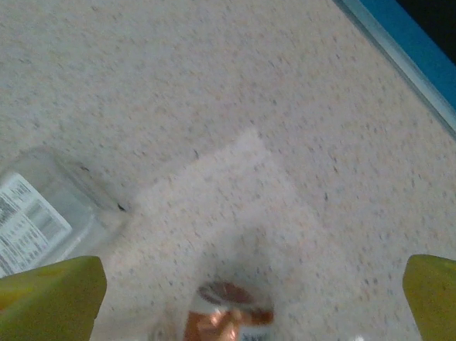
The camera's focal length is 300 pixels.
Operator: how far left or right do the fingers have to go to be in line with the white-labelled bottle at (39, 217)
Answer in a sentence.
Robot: Centering the tool tip on the white-labelled bottle at (39, 217) calls for a sideways translation of 14.6 cm left.
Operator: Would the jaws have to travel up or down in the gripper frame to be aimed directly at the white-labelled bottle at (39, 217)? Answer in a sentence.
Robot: In the gripper frame, pointing straight at the white-labelled bottle at (39, 217) requires the gripper to move down.
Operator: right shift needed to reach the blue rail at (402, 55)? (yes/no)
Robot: Yes.
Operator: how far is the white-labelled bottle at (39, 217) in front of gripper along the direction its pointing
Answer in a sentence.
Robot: For the fingertips to be even with the white-labelled bottle at (39, 217), the arm must advance 9.8 cm.
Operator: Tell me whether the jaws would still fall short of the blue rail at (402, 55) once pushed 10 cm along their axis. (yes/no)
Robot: Yes.
